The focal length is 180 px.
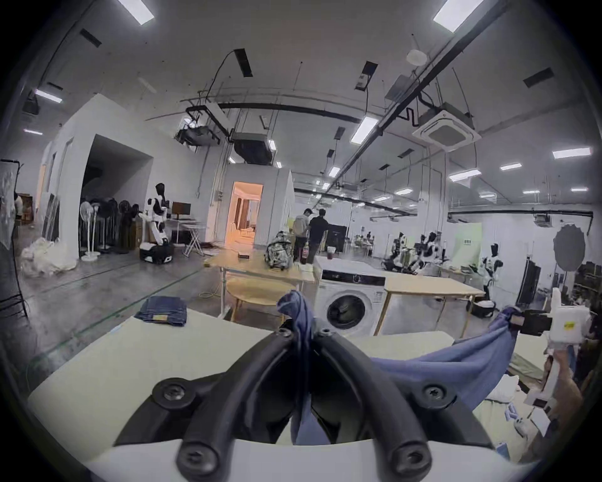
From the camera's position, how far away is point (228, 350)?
2.137 ft

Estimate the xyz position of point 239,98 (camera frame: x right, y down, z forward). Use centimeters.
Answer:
(-209.0, -484.6, 456.0)

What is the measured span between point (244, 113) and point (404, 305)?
299.80 inches

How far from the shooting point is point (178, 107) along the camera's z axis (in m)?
3.949

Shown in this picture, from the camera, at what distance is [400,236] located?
6319 millimetres

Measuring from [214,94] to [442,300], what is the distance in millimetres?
8988

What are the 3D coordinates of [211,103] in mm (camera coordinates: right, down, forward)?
(-1876, -2901, 2693)

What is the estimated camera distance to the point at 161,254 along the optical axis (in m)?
2.725

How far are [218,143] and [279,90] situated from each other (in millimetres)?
2663

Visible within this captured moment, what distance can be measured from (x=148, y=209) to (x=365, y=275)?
12.213 ft

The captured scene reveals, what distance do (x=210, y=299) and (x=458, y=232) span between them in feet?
21.342

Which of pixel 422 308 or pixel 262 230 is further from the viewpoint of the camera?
pixel 262 230

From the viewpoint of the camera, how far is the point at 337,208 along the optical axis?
807.7 cm

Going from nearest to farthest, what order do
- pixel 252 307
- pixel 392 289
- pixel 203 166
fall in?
1. pixel 392 289
2. pixel 252 307
3. pixel 203 166

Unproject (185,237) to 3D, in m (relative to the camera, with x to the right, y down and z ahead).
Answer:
(-3.513, -0.135, 4.712)

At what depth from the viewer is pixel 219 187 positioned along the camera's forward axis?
18.846 feet

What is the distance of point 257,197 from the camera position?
21.478 feet

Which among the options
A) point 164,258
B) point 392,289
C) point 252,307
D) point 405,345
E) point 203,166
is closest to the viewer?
point 405,345

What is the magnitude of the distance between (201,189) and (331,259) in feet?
17.868

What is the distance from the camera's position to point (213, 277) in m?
2.925

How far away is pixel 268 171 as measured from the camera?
6130mm

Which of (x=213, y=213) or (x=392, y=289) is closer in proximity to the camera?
(x=392, y=289)
